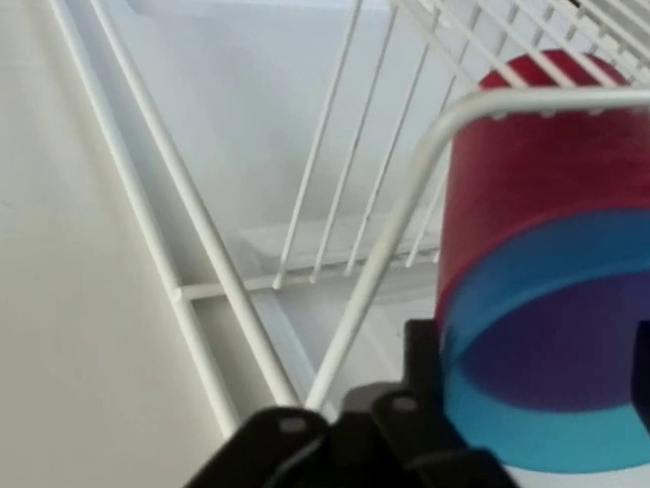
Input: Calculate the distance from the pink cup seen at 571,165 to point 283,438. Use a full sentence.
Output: From the pink cup seen at 571,165 to point 283,438 it is 8.7 cm.
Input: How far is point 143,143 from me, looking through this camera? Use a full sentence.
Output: Point 143,143 sits 29.5 cm from the camera.
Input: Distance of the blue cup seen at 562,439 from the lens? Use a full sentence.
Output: From the lens, the blue cup seen at 562,439 is about 17.7 cm away.
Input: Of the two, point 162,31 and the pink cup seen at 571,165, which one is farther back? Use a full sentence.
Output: Measured from the camera, the farther of point 162,31 and the pink cup seen at 571,165 is point 162,31.
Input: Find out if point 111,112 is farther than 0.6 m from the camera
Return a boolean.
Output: False
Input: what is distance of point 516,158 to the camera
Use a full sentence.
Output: Point 516,158 lies at roughly 16.5 cm from the camera.
